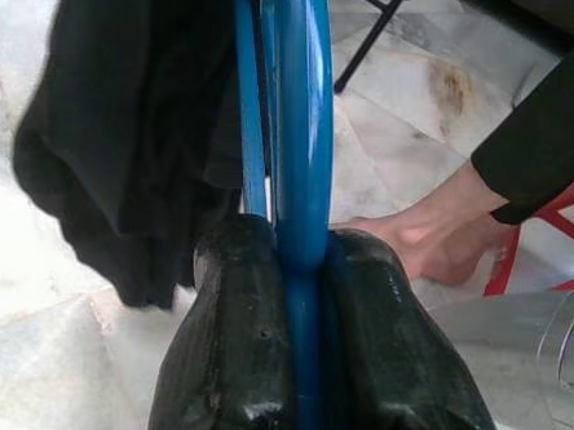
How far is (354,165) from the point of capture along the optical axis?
105.5 centimetres

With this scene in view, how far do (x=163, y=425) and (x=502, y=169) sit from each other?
0.65 meters

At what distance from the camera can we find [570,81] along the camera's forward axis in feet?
1.88

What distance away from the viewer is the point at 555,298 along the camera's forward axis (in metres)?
0.35

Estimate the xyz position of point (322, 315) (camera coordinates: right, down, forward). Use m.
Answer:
(0.005, 0.015, 0.080)

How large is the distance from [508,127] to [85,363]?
2.056 feet

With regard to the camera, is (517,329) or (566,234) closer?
(517,329)

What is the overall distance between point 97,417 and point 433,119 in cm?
91.2

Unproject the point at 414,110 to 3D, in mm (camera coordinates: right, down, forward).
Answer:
(285, -235, 1192)

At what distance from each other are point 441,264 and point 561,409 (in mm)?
601

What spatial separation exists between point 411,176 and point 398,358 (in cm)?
106.7

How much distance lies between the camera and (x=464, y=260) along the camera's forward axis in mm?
913

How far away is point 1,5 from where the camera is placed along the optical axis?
89.9 cm

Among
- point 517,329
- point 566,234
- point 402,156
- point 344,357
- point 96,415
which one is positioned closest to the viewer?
point 344,357

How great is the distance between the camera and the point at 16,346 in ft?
2.28

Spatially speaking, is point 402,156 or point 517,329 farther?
point 402,156

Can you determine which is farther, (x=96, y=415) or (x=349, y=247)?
(x=96, y=415)

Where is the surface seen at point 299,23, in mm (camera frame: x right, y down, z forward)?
(2, -29, 78)

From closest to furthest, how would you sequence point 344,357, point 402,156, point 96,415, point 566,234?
point 344,357
point 96,415
point 566,234
point 402,156

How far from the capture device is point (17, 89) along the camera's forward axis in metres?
0.84

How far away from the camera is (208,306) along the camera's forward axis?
7.0cm

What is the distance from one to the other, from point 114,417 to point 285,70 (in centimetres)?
72.6

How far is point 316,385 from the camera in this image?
7.7 cm
